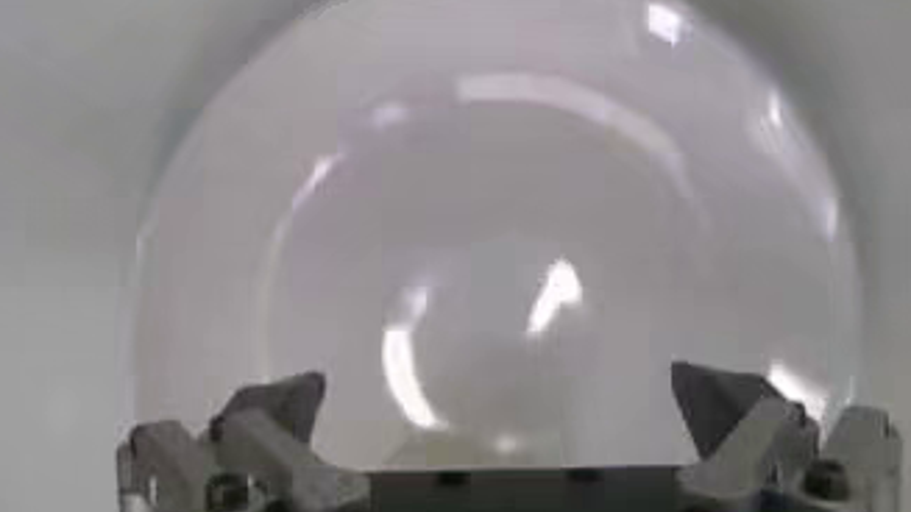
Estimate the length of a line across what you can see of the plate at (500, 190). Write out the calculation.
True span ≈ 29.8 cm
Edge pixels: (145, 217), (839, 205)
Span in the image = √((839 - 145)² + (217 - 205)²) = 694 px
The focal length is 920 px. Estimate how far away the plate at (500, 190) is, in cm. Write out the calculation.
Depth = focal length × true span / span in the image = 920 × 29.8 / 694 = 39.5 cm
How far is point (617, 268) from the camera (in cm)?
41.8
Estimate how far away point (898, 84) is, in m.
0.437
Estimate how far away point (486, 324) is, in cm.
41.3
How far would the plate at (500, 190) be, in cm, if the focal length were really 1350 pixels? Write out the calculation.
Depth = focal length × true span / span in the image = 1350 × 29.8 / 694 = 58.0 cm
